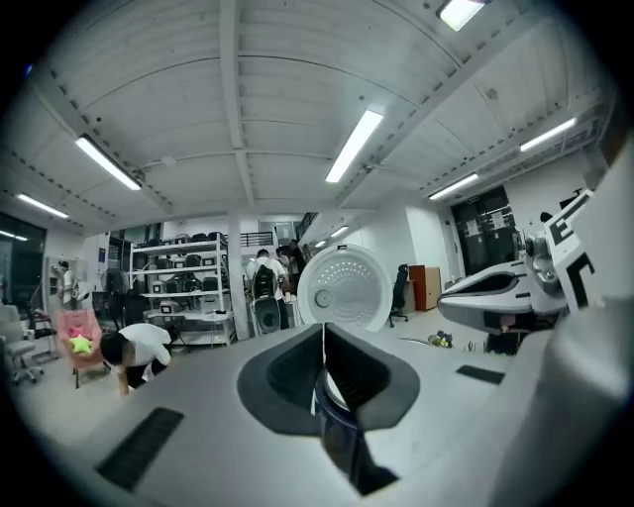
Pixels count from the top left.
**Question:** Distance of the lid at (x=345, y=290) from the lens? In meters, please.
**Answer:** About 0.382 m.

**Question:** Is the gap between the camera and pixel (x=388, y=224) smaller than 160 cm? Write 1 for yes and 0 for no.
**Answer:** 0

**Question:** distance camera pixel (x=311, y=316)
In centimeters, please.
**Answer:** About 34.6 cm.

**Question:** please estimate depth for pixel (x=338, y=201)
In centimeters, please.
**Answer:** About 345.2 cm.

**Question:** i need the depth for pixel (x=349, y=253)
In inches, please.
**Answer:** About 15.7 in.

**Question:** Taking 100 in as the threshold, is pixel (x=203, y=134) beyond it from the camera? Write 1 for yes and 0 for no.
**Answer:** 0

